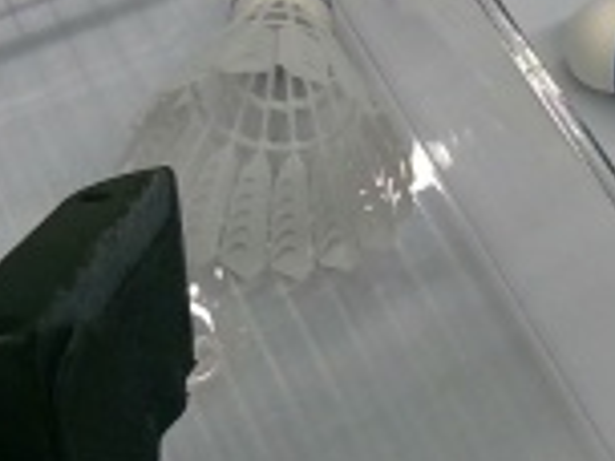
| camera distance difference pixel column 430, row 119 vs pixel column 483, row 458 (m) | 0.037 |
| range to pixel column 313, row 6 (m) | 0.220 |
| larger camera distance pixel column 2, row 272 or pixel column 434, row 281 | pixel column 434, row 281 |
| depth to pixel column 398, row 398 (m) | 0.208 |
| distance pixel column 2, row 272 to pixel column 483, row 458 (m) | 0.145 |
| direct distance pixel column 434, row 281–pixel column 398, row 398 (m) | 0.031 |
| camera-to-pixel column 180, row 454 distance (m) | 0.205 |
